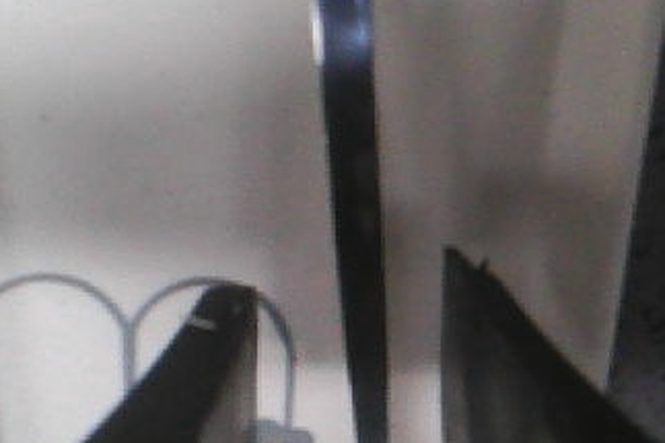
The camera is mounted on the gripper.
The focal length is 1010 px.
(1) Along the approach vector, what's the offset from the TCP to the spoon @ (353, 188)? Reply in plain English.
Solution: It's 0.9 in.
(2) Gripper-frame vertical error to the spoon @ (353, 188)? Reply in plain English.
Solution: Offset is 0.4 in up.
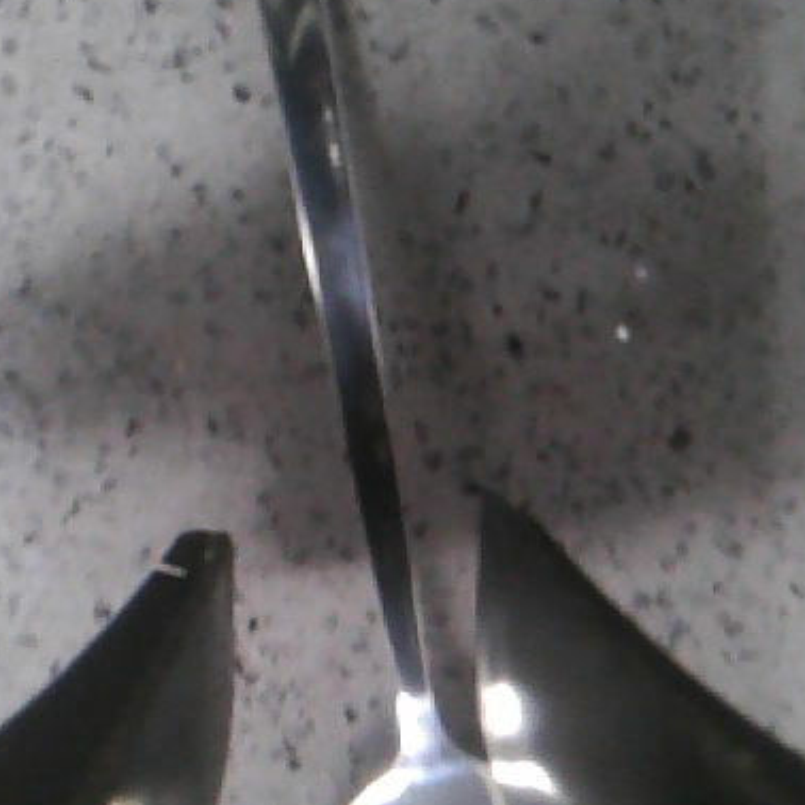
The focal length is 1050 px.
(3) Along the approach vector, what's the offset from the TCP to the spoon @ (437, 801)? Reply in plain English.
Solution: It's 1.0 in.
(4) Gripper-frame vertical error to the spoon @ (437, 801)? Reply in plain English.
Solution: Offset is 2.1 in down.
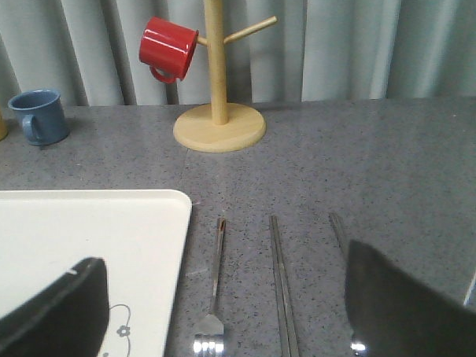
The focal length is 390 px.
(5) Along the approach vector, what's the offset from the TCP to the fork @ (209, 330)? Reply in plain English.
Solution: It's 6.4 in.
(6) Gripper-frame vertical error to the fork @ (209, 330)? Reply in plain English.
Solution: Offset is 6.5 in down.
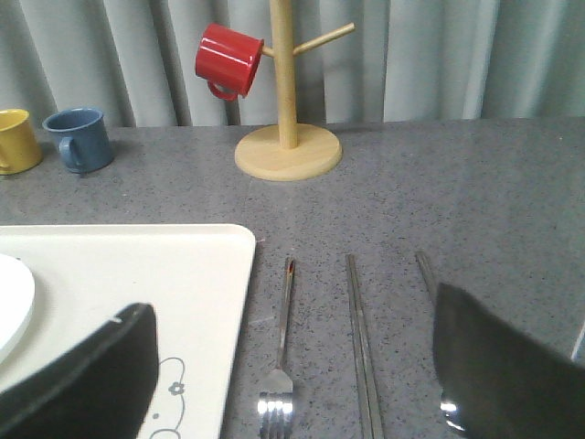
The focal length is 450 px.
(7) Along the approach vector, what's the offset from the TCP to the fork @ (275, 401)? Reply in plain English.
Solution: It's 6.2 in.
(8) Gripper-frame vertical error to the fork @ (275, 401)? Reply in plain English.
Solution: Offset is 6.8 in down.
